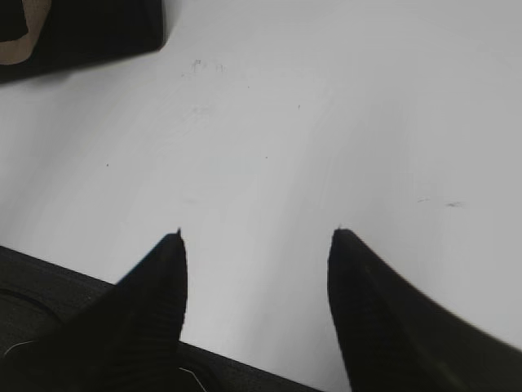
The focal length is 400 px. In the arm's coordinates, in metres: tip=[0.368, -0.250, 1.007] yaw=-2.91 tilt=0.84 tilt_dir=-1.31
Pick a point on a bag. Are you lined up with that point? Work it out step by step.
Bag: at (81, 32)
Where the gripper would land if lowered straight down: (265, 322)
Gap right in the image ≈ -0.170 m
Gap up in the image ≈ 0.266 m
Image right, in the arm's axes = (cos(yaw), sin(yaw)) = (cos(-2.91), sin(-2.91)) = (-0.973, -0.230)
Image up, in the arm's axes = (-sin(yaw), cos(yaw)) = (0.230, -0.973)
Move = gap right × image right + gap up × image up = -0.170 × (-0.973, -0.230) + 0.266 × (0.230, -0.973) = (0.227, -0.220) m
Goal = tip + move = (0.368, -0.250) + (0.227, -0.220) = (0.595, -0.470) m
Distance to move = √(0.227² + (-0.220)²) = 0.316 m
Lined up (within 0.02 m)? 0.316 ≥ 0.02, so no
